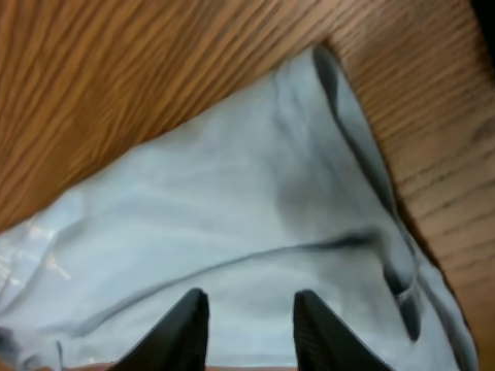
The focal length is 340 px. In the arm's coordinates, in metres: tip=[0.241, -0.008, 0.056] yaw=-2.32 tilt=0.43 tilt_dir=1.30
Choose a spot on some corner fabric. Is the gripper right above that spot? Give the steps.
Corner fabric: pixel (242, 210)
Going straight down, the gripper lands at: (306, 186)
Offset right in the image: about -0.029 m
Offset up in the image: about -0.020 m
Image right, in the arm's axes = (cos(yaw), sin(yaw)) = (cos(-2.32), sin(-2.32)) = (-0.681, -0.732)
Image up, in the arm's axes = (-sin(yaw), cos(yaw)) = (0.732, -0.681)
Move = offset right * image right + offset up * image up = -0.029 * (-0.681, -0.732) + (-0.020) * (0.732, -0.681) = (0.005, 0.035) m
Goal = tip + move = (0.241, -0.008) + (0.005, 0.035) = (0.246, 0.027) m
Distance to move = sqrt(0.005^2 + 0.035^2) = 0.035 m
Lined up (within 0.02 m)? 0.035 >= 0.02, so no
